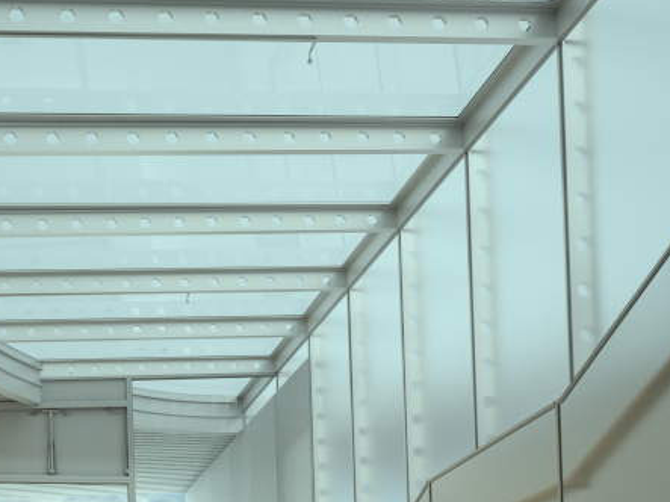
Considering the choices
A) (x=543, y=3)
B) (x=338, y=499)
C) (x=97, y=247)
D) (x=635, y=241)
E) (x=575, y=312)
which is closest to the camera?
(x=635, y=241)

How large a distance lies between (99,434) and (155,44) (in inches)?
317

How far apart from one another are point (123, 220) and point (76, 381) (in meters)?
5.12

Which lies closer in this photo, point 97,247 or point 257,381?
point 97,247

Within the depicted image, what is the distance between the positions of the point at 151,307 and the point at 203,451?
103 inches

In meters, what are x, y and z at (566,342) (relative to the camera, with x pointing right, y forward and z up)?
(1.54, 8.97, -0.59)

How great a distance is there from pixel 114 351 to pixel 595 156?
8917 mm

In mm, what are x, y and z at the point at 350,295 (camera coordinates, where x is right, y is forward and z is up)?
(160, 14195, -457)

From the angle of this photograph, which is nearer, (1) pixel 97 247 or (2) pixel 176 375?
(1) pixel 97 247

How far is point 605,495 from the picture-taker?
4790 mm

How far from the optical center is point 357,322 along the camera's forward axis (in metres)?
13.8

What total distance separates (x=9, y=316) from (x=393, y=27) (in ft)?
22.1

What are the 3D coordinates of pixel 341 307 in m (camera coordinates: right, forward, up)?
(0.07, 14.51, -0.59)

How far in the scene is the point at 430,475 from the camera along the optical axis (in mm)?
11309

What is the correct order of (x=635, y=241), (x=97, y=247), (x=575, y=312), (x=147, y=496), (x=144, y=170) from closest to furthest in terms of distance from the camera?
1. (x=635, y=241)
2. (x=575, y=312)
3. (x=144, y=170)
4. (x=97, y=247)
5. (x=147, y=496)

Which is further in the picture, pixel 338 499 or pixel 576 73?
pixel 338 499

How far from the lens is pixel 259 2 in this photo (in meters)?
9.11

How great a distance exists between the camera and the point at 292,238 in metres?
13.3

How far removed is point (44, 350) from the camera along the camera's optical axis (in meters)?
16.1

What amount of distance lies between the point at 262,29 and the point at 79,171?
2.81 meters

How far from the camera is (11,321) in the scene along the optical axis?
14.9m

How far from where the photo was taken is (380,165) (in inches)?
467

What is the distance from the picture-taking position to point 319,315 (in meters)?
15.3
